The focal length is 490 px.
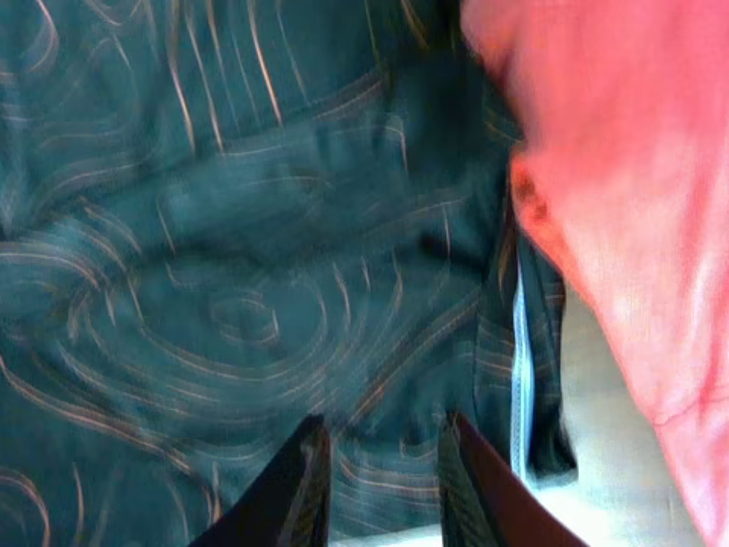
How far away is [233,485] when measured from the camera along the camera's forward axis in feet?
0.789

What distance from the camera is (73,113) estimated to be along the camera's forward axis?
0.207m

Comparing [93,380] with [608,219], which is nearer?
[608,219]

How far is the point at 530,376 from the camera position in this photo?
0.676 ft

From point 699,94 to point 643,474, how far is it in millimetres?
156

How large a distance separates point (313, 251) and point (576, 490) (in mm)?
157

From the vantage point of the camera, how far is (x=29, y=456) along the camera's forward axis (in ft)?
0.834

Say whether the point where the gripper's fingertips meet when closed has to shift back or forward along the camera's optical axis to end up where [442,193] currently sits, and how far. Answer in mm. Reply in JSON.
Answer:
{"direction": "forward", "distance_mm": 97}

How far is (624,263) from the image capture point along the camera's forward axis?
178 mm

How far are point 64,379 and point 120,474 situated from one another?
55 millimetres

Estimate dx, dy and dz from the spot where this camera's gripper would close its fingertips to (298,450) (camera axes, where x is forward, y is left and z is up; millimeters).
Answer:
(-16, 13, 6)

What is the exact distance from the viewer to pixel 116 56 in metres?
0.198

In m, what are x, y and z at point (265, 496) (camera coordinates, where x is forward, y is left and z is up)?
(0.066, 0.013, -0.030)

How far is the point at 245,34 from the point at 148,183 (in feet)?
0.240

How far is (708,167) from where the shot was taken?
0.551 feet

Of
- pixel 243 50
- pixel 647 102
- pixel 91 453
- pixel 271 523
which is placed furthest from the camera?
pixel 91 453

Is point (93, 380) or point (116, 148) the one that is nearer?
point (116, 148)

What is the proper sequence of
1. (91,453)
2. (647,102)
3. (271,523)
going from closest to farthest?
(271,523) < (647,102) < (91,453)

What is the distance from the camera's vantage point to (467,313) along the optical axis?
0.666 ft

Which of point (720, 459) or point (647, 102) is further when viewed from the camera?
point (720, 459)

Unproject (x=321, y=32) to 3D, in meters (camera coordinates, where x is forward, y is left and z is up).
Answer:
(0.185, 0.016, 0.091)

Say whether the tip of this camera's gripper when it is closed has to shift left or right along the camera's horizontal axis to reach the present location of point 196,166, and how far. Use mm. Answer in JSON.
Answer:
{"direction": "left", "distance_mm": 72}

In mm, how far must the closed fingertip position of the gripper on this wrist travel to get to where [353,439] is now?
137

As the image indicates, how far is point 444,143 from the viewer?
0.613 ft

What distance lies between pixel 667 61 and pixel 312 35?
12.6 centimetres

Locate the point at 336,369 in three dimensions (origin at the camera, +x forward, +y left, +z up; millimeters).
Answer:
(218, 12, -42)

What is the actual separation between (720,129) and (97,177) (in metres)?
0.242
